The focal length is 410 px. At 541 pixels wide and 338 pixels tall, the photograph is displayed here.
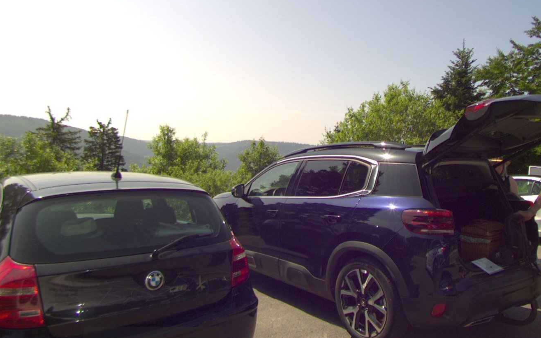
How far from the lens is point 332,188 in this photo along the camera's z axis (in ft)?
13.5

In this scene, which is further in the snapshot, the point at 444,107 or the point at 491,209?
the point at 444,107

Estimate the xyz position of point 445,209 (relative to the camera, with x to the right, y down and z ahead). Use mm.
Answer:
(1912, 430, 4414)

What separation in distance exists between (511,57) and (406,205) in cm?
2150

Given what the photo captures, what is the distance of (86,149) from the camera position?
57633 millimetres

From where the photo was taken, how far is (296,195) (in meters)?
4.40

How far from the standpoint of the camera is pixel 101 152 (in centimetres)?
5935

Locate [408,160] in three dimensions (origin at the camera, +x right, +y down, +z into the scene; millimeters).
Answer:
(1137, -69, 3324)

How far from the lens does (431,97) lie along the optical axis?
20.7m

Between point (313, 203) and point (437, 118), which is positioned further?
point (437, 118)

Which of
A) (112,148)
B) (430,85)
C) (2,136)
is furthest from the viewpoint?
(112,148)

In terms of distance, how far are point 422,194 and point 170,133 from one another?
52.8 feet

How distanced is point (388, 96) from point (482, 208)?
19.2m

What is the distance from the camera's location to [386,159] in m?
3.51

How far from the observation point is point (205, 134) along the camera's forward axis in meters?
20.2

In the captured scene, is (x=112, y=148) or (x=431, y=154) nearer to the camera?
(x=431, y=154)

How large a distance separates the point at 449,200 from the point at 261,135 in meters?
29.5

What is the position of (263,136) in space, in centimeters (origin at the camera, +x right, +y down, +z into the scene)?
(-53, -262, 3410)

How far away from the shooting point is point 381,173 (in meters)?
3.52

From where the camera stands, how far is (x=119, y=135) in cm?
6022

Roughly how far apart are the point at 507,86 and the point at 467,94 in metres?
2.44

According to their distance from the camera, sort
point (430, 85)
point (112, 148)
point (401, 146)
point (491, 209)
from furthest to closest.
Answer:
point (112, 148) > point (430, 85) > point (491, 209) > point (401, 146)

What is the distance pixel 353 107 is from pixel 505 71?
8.42 m
